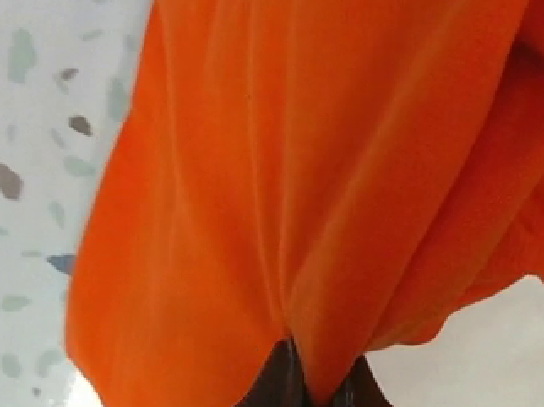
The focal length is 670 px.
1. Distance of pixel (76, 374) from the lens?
Approx. 37.4 cm.
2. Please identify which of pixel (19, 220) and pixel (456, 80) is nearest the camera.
Pixel (456, 80).
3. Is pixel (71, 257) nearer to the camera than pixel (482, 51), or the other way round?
Pixel (482, 51).
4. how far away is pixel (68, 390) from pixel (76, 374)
Approx. 1.2 cm.
